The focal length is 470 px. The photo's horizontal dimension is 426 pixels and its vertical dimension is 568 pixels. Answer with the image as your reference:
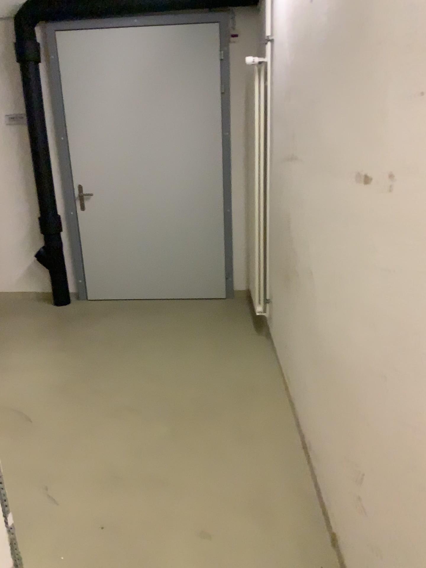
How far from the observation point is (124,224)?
4.26m

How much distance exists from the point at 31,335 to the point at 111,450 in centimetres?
179

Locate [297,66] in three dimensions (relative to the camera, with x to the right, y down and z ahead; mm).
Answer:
(390, -966, 2129)

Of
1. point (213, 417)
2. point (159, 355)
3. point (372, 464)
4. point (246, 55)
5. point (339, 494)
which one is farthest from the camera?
point (246, 55)

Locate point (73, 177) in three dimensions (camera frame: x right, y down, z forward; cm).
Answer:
(-125, -90, 418)

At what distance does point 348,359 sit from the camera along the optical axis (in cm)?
150

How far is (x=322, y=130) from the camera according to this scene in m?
1.75

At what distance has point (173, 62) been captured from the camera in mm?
3832

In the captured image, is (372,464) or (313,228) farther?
(313,228)

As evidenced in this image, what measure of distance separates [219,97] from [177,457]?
291 centimetres

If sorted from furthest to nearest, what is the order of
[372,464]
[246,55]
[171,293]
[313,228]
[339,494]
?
[171,293]
[246,55]
[313,228]
[339,494]
[372,464]

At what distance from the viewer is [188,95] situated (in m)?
3.90

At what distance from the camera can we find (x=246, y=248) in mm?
4254

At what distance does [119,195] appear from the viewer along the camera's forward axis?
13.7ft

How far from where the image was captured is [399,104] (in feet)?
3.26

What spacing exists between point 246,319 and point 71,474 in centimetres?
210

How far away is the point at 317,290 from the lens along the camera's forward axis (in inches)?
75.7

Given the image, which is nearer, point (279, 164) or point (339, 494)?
point (339, 494)

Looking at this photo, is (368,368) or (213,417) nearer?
(368,368)

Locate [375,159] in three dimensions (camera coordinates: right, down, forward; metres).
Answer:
(0.41, -0.30, 1.17)

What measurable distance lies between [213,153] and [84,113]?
1157 millimetres

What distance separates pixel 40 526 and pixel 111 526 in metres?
0.28

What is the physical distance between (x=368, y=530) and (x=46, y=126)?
152 inches
